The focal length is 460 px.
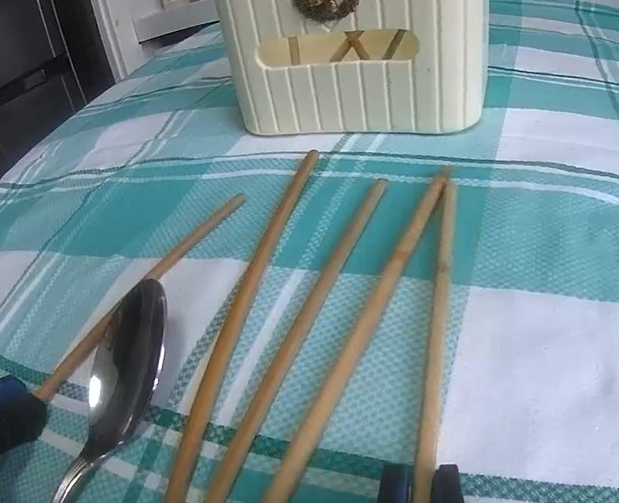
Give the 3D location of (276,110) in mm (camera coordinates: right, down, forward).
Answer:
(-24, -91, 289)

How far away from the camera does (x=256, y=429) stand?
5.35 inches

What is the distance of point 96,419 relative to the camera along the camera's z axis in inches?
5.76

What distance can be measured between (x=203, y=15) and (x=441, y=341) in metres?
0.81

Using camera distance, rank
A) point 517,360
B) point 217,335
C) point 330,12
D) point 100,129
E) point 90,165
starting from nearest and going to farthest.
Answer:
point 517,360 → point 217,335 → point 330,12 → point 90,165 → point 100,129

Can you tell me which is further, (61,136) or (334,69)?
(61,136)

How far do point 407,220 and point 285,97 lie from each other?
129 mm

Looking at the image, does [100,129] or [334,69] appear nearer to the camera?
[334,69]

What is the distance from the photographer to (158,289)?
0.531ft

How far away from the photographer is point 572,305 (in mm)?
147

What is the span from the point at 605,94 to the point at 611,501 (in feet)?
1.03

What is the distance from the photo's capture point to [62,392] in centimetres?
17.2

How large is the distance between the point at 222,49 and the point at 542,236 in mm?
517

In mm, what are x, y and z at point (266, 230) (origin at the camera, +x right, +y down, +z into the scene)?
(-20, -10, 209)

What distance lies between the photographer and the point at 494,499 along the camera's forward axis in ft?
0.34

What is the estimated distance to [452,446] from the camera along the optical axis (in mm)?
118

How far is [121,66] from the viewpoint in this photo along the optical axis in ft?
2.66

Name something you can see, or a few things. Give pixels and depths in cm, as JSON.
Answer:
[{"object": "cream utensil holder", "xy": [358, 55], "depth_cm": 24.9}, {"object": "steel spoon", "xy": [125, 353], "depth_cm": 15.0}]
